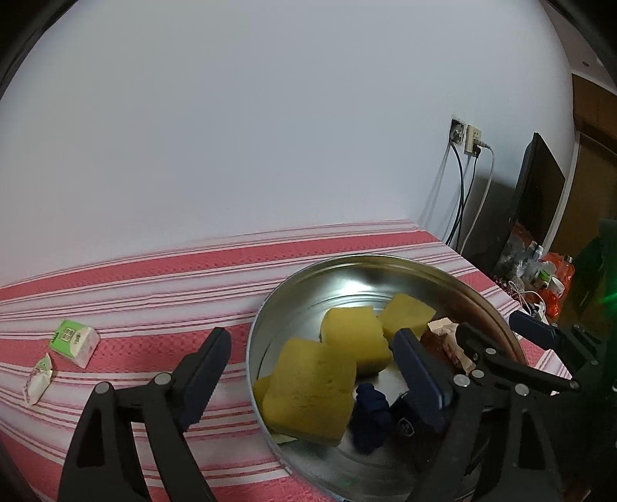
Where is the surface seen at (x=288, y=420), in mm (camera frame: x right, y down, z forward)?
(-13, 91, 115)

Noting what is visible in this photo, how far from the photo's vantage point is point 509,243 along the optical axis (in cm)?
56.7

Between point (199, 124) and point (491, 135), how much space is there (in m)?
0.869

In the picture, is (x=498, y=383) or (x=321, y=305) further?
(x=321, y=305)

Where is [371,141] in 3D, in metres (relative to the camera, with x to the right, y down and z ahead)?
(0.127, -0.250, 0.435)

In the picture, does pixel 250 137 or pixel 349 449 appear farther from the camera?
pixel 250 137

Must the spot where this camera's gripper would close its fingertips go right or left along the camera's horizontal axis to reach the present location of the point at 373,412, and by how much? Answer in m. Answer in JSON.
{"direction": "right", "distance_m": 0.047}

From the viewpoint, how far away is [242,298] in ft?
0.973

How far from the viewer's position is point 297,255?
0.391 m

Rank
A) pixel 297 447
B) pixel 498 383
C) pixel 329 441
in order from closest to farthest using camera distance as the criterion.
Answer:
1. pixel 498 383
2. pixel 329 441
3. pixel 297 447

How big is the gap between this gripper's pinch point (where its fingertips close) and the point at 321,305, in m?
0.134

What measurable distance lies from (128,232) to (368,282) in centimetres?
40.9

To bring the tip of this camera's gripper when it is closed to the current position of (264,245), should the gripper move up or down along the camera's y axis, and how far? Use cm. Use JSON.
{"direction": "up", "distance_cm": 6.5}

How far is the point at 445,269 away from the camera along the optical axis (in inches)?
15.65

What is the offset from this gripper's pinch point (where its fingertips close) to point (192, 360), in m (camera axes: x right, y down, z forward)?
(-0.047, 0.004, -0.050)

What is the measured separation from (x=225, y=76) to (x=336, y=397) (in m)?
0.423

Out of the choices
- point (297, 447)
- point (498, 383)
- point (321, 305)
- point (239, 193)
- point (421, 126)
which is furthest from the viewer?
point (421, 126)

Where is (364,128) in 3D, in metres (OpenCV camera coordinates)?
(0.109, -0.269, 0.412)

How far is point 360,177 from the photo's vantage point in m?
0.473

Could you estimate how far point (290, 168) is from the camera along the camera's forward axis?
40.5 cm

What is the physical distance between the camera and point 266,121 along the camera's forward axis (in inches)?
13.35

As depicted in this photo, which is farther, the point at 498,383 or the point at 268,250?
the point at 268,250

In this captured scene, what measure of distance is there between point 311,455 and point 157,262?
36.3 cm

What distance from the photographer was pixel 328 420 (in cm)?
11.6

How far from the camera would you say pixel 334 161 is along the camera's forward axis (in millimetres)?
432

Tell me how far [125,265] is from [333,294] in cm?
35.4

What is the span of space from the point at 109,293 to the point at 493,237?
1.353m
